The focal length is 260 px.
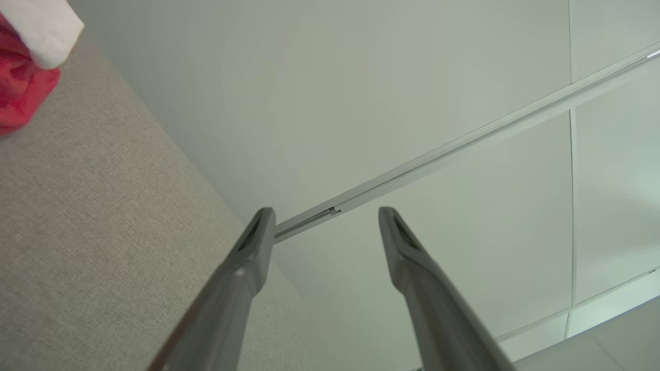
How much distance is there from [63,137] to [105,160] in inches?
1.48

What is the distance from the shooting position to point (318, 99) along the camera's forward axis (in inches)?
25.94

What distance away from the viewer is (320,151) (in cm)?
71.7

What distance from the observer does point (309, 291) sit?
0.941m

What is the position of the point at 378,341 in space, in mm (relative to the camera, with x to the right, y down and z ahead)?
(214, 689, 1107)

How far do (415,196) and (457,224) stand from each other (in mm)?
201

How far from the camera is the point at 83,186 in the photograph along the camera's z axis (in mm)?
211

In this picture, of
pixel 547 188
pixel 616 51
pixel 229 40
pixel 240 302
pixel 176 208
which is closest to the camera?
pixel 240 302

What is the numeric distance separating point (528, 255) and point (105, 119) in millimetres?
1272

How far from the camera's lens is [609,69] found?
656 millimetres

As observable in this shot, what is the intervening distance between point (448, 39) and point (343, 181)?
0.444 meters

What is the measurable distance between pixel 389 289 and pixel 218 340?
3.358ft

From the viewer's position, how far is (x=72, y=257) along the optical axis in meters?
0.176

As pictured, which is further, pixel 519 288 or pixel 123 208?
pixel 519 288

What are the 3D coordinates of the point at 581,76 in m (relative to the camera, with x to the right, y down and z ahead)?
(0.680, -0.297, 0.674)

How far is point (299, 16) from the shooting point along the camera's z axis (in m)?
0.581

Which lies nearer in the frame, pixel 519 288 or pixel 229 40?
pixel 229 40

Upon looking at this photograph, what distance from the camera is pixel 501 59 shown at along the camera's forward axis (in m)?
0.667

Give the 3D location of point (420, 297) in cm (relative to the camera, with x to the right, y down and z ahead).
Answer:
(2.4, 3.0, 6.7)

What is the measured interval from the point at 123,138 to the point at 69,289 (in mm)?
181

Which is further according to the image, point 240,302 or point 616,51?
point 616,51

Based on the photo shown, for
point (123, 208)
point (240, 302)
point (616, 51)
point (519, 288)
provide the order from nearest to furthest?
point (240, 302)
point (123, 208)
point (616, 51)
point (519, 288)

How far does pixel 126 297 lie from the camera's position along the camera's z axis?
0.197 metres
